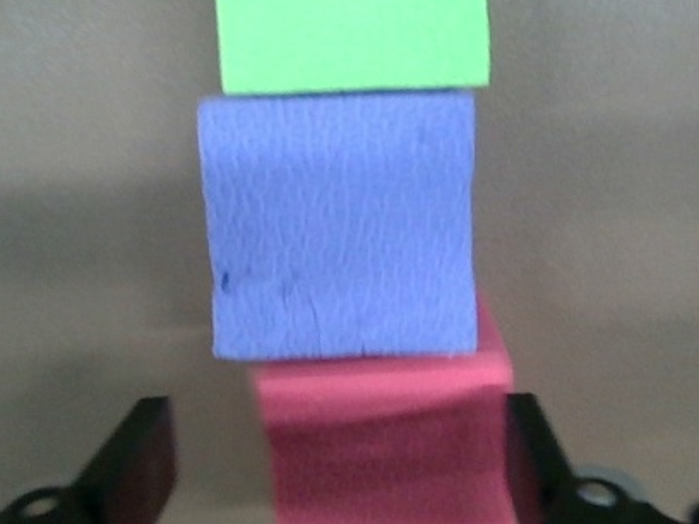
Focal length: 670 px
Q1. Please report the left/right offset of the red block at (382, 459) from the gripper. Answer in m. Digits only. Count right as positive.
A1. +0.010

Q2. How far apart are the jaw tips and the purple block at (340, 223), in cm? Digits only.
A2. 5.4

